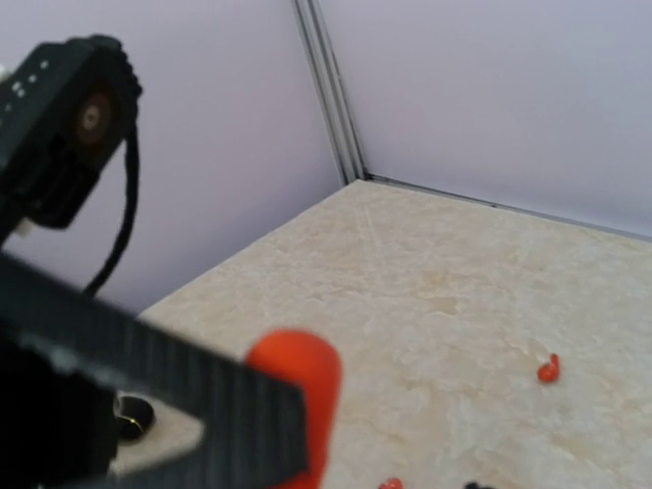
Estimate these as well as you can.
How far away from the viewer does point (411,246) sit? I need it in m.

0.629

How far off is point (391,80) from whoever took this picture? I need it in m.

0.739

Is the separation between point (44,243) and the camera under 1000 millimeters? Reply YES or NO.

YES

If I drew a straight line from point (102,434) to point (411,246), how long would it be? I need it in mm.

529

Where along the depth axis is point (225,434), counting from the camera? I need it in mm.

73

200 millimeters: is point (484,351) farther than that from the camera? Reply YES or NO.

YES

